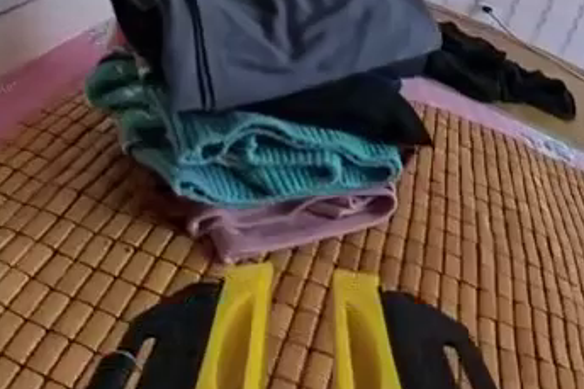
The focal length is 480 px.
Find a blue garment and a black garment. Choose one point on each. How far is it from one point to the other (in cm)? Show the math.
Blue garment: pixel (240, 157), depth ≈ 45.4 cm
Black garment: pixel (472, 65), depth ≈ 113.3 cm
Gap in the image plane ≈ 64.3 cm
Depth gap = 113.3 - 45.4 = 67.9 cm
Straight-line distance = sqrt(gap in the image plane^2 + depth gap^2) = sqrt(64.3^2 + 67.9^2) = 93.5 cm
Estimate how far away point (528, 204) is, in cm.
78.8
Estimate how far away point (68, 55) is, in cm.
78.5
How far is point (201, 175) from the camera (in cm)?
45.1
